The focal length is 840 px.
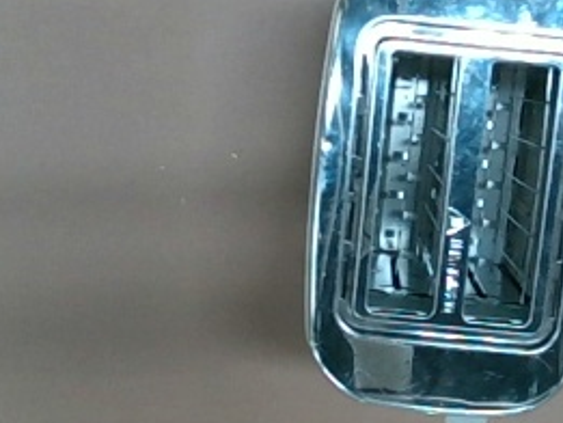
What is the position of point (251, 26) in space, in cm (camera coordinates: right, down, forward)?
(-2.0, -13.1, 59.9)

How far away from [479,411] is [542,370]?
4.0cm

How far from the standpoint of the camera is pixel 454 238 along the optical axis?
16.99 inches

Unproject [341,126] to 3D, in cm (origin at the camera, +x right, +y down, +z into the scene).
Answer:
(3.2, -4.4, 42.9)

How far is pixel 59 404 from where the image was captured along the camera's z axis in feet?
2.16

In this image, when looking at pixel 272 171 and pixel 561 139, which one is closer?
pixel 561 139

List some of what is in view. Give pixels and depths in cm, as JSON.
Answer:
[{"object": "toaster", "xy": [462, 201], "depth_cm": 42.7}]

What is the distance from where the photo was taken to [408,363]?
0.44 meters

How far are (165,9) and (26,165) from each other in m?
0.15

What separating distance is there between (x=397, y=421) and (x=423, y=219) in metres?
0.20

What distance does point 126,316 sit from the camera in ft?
2.10

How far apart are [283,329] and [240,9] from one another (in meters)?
0.24

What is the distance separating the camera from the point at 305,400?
63.8cm

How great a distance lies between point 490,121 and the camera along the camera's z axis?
0.45m

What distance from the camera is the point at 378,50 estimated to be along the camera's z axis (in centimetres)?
41.8

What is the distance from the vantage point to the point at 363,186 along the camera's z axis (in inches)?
16.97

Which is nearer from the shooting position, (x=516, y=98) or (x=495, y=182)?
(x=516, y=98)

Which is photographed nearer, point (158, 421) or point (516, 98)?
point (516, 98)
